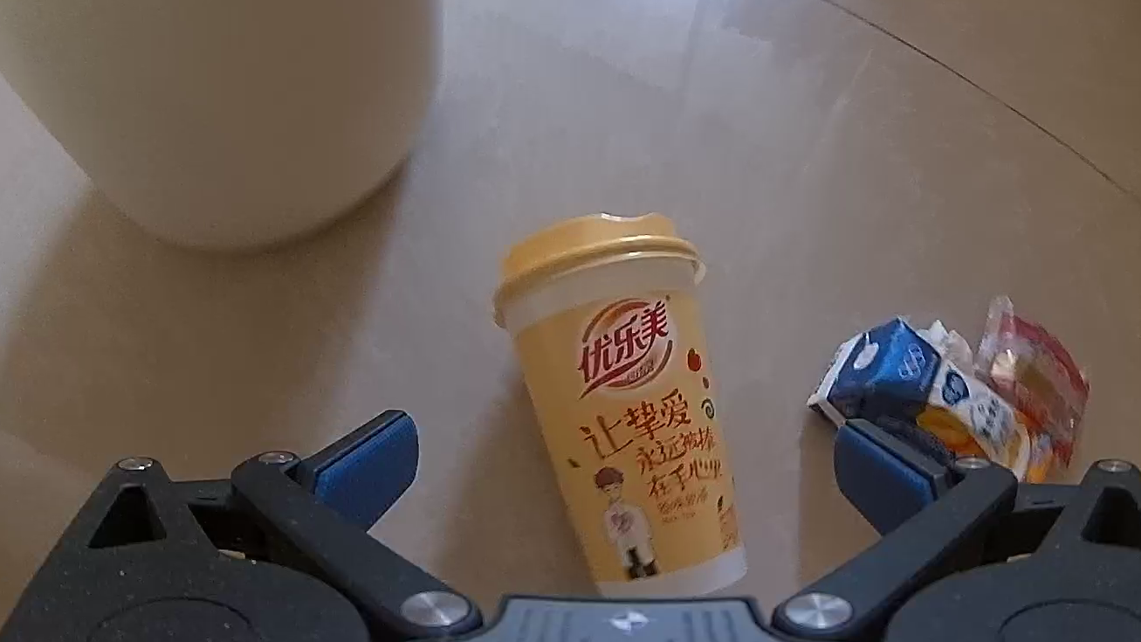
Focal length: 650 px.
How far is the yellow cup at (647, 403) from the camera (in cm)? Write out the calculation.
True span: about 6.2 cm
Endpoints: (539, 420), (715, 394)
Apparent span = sqrt((715 - 539)^2 + (420 - 394)^2) = 178 px
Distance from the camera = focal length * true span / apparent span = 650 * 6.2 / 178 = 22.6 cm
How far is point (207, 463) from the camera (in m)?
0.237
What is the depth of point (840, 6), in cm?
44.3
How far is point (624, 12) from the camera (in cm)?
39.7
